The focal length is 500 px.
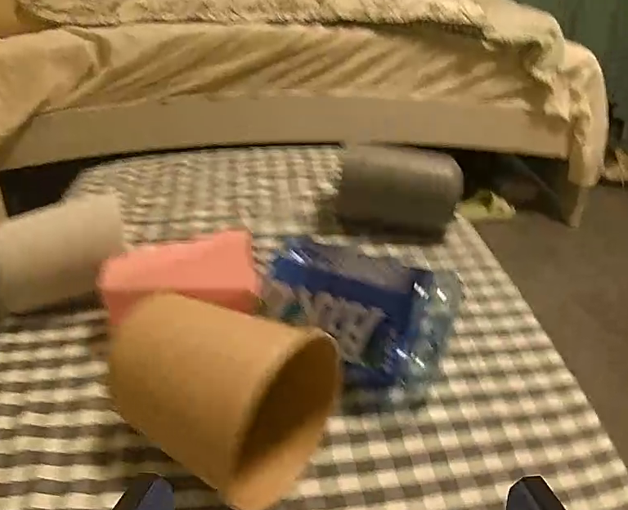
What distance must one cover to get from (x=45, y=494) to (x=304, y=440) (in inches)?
5.61

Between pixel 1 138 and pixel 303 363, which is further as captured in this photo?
pixel 1 138

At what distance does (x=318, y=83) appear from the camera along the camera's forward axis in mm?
1272

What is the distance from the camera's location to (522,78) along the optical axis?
130.0cm

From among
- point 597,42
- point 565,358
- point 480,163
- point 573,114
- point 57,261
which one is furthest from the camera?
point 597,42

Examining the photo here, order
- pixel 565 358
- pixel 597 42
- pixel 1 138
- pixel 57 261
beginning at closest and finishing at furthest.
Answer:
1. pixel 57 261
2. pixel 565 358
3. pixel 1 138
4. pixel 597 42

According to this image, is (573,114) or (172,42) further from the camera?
(573,114)

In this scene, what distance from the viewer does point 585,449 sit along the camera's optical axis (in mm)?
248

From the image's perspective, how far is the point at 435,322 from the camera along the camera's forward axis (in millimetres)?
262

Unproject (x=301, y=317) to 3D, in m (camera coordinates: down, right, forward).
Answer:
(0.034, -0.007, 0.274)

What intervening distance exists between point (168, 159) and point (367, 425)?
1.330 ft

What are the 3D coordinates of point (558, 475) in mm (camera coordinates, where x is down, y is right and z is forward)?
(117, 135, 234)

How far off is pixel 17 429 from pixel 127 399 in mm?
100

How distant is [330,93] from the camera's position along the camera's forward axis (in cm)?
127.5

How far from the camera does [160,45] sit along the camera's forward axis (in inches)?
45.86

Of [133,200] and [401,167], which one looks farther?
[133,200]

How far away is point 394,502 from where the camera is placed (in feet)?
0.73

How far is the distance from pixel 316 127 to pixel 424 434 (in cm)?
114.2

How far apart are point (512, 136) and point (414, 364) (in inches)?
50.84

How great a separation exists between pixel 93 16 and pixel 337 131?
2.589 ft

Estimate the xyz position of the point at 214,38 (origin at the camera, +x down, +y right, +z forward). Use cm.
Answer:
(-55.7, -25.0, 117.8)

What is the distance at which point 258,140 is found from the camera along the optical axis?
1311mm

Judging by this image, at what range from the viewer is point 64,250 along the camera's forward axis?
30.9cm
